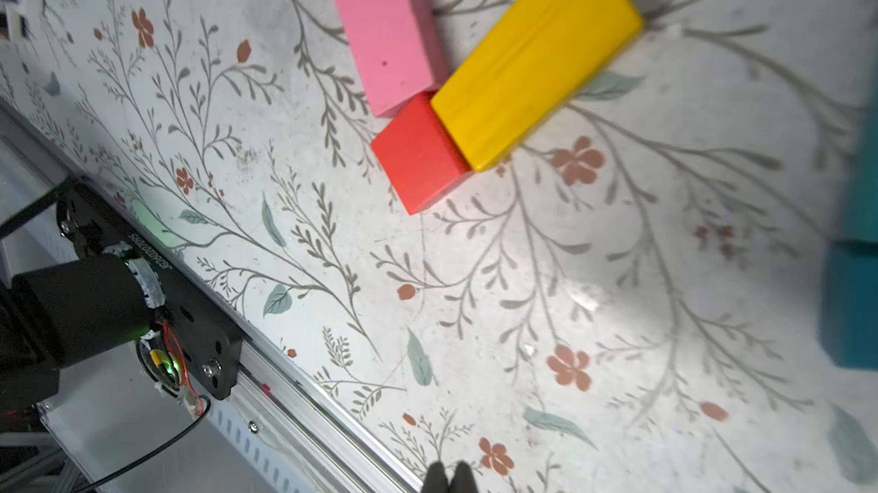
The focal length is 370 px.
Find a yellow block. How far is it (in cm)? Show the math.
Position in the image: (574, 20)
Endpoints: (498, 23), (570, 95)
Size in the image = √((570 − 498)² + (95 − 23)²) = 102 px
Physical size ≈ 2.9 cm
Depth = focal length × physical size ÷ size in the image = 370 × 2.9 ÷ 102 = 10.5 cm
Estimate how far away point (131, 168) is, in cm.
25.0
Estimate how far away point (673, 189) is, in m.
0.113
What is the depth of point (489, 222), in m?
0.144
